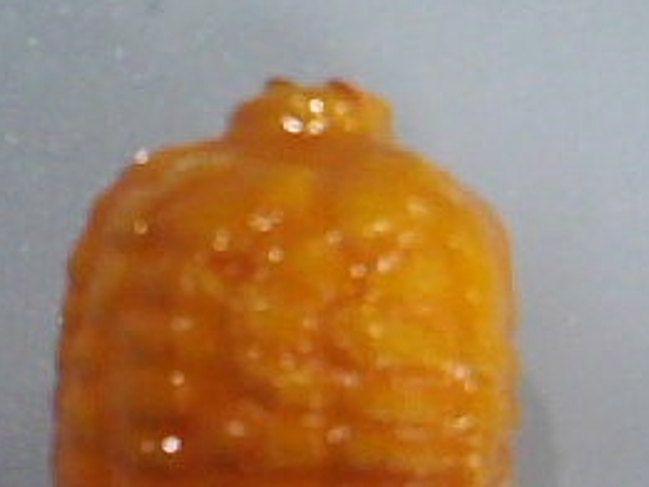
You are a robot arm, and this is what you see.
Question: Can you tell if point (222, 95) is more than 3 inches away from the camera? Yes or no?
Answer: Yes.

Question: Check which of point (307, 105) and point (312, 38) is farther from the camera.
Answer: Point (312, 38).

Question: depth of point (190, 341)
(in inches)
Answer: 3.8 inches.

Question: Between point (180, 33) and point (307, 105), what's the distance (inches)?
Answer: 1.7 inches.

Question: distance point (386, 31) and point (222, 95)
(in inches)
Answer: 0.8 inches.

Question: What distance is there between point (312, 38) and point (36, 73) (inches)?
Answer: 1.3 inches.

Question: camera to point (36, 73) distance pls
(in inches)
Answer: 5.8 inches.

Question: Estimate how far from the lens point (386, 31) is. (in inches)
Answer: 5.9 inches.

